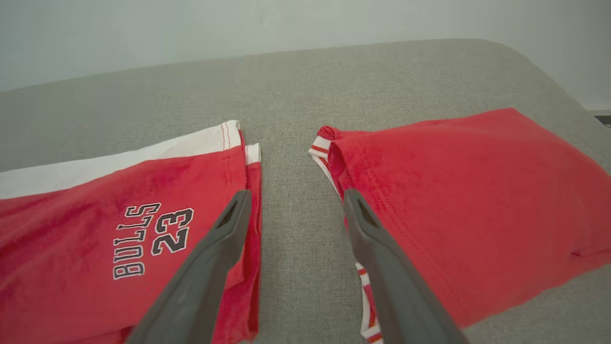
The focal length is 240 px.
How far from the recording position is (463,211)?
14.4 centimetres

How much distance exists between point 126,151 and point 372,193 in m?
0.24

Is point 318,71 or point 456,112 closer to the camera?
point 456,112

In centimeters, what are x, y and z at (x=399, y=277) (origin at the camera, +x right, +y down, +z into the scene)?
(2.6, 3.0, 6.5)

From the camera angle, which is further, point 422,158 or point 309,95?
point 309,95

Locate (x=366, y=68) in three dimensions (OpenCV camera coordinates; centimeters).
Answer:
(8.1, -13.5, 30.9)

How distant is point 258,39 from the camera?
495mm

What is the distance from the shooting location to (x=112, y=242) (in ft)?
0.56

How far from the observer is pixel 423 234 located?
0.14 m

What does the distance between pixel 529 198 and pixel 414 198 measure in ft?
0.25

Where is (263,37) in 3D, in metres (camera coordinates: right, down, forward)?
(-0.088, -0.281, 0.494)

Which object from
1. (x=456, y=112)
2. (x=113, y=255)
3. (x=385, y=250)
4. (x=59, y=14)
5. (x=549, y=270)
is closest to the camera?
(x=385, y=250)

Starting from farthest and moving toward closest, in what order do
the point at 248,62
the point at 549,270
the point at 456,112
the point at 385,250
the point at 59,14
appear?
the point at 59,14 → the point at 248,62 → the point at 456,112 → the point at 549,270 → the point at 385,250

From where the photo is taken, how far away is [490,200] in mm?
147

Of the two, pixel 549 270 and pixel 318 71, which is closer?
pixel 549 270

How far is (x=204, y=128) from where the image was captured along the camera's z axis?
0.25 m

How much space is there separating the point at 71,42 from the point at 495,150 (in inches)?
30.45

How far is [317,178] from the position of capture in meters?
0.20

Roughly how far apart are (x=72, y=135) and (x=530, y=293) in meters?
0.43

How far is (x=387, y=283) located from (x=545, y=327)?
162 mm

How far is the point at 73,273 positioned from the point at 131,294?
5.3 cm

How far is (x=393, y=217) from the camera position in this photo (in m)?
0.15

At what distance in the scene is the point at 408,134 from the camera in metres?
0.17
